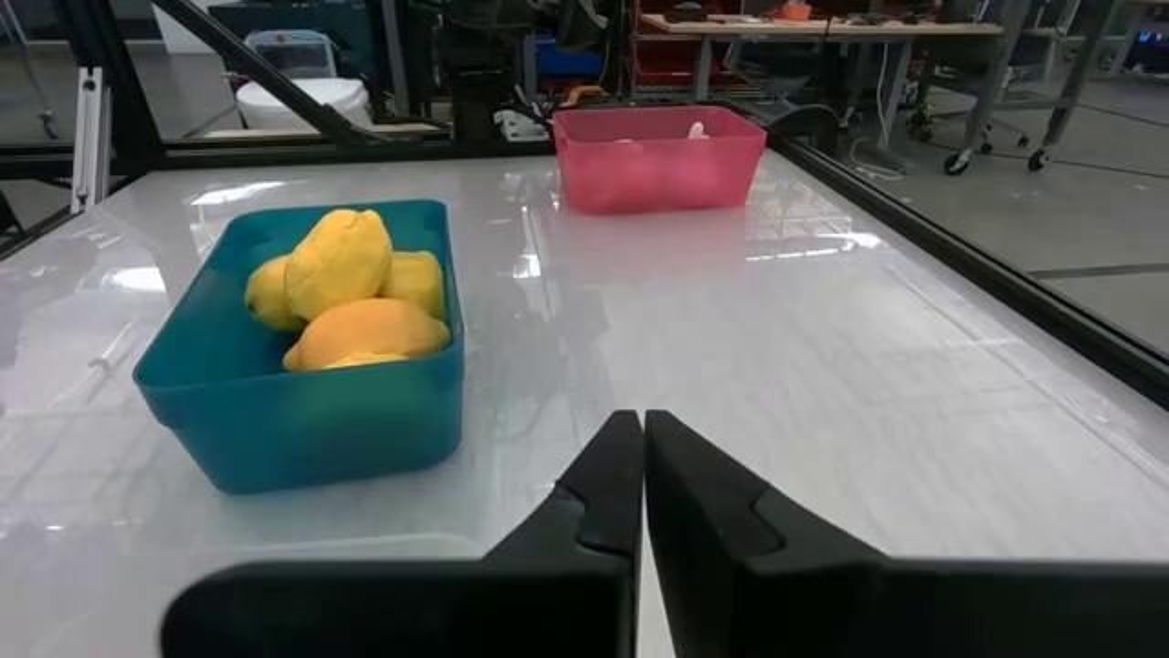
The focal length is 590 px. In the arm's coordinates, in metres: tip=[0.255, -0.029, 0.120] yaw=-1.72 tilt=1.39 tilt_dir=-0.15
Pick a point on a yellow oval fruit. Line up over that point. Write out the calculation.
Yellow oval fruit: at (368, 326)
Where the gripper would land: below the picture
Error right in the picture: about -0.119 m
Error up in the picture: about 0.163 m
Picture right, in the arm's axes = (cos(yaw), sin(yaw)) = (cos(-1.72), sin(-1.72)) = (-0.149, -0.989)
Picture up, in the arm's axes = (-sin(yaw), cos(yaw)) = (0.989, -0.149)
Move = error right * picture right + error up * picture up = -0.119 * (-0.149, -0.989) + 0.163 * (0.989, -0.149) = (0.179, 0.093) m
Target = tip + move = (0.255, -0.029) + (0.179, 0.093) = (0.434, 0.064) m
Distance to move = sqrt(0.179^2 + 0.093^2) = 0.202 m
Already lined up (within 0.02 m)? 0.202 >= 0.02, so no
